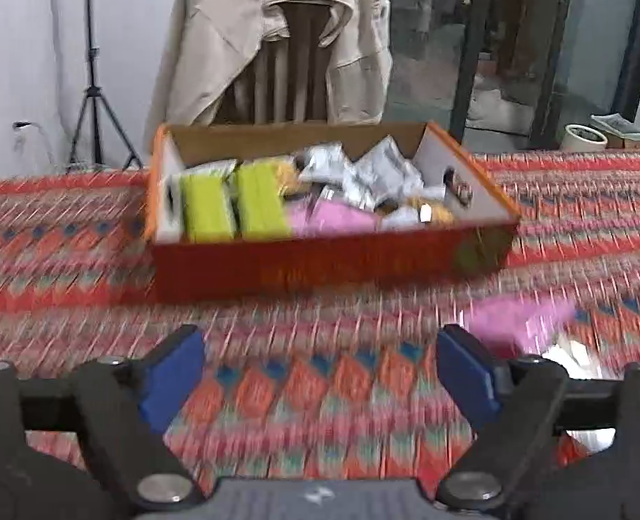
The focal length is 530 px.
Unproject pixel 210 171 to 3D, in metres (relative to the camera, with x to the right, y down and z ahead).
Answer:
(-0.123, -0.099, 0.582)

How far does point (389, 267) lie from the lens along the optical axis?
456 mm

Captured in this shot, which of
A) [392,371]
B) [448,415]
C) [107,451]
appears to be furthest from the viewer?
[392,371]

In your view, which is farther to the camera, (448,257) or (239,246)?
(448,257)

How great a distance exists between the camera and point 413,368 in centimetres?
39.8

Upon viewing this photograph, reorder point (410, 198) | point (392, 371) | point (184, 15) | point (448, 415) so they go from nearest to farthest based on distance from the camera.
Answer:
point (448, 415)
point (392, 371)
point (410, 198)
point (184, 15)

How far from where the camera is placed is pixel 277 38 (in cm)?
117.9

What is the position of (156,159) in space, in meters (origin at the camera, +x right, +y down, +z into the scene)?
(-0.161, -0.097, 0.496)

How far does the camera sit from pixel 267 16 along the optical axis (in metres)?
1.138

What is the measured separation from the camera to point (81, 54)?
1.529 m

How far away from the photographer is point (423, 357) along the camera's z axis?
0.408 metres

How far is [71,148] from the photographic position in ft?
5.688

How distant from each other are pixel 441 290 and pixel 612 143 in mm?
2152

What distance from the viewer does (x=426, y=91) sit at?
2201mm

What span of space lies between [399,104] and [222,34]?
4.097ft

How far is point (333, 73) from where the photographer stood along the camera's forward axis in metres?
1.242

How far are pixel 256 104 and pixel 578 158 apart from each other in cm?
80.7

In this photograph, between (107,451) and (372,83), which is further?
(372,83)

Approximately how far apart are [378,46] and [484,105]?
1.688m

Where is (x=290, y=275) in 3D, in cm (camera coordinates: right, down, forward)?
(-2.4, 1.3, 43.8)

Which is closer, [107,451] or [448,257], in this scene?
[107,451]

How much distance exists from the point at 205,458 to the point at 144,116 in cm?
167.7

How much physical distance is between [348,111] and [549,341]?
1028 millimetres
